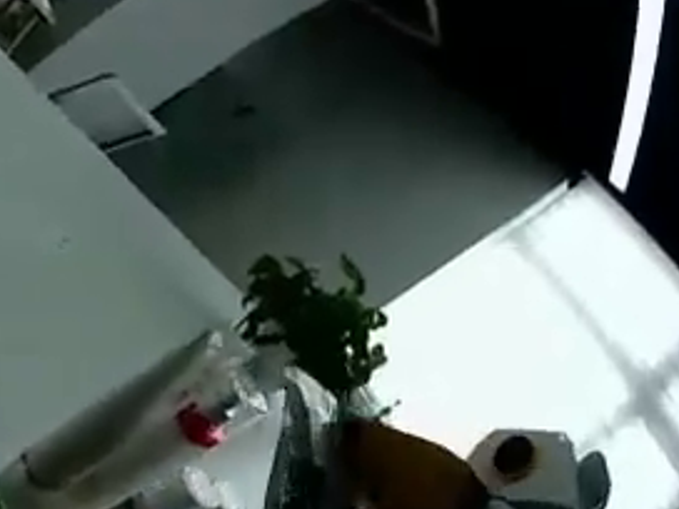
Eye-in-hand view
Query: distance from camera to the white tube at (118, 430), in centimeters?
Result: 26.2 centimeters
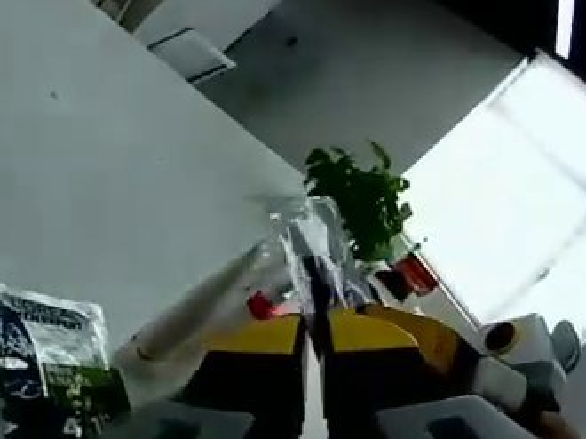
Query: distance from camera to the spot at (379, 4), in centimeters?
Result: 304.3 centimeters
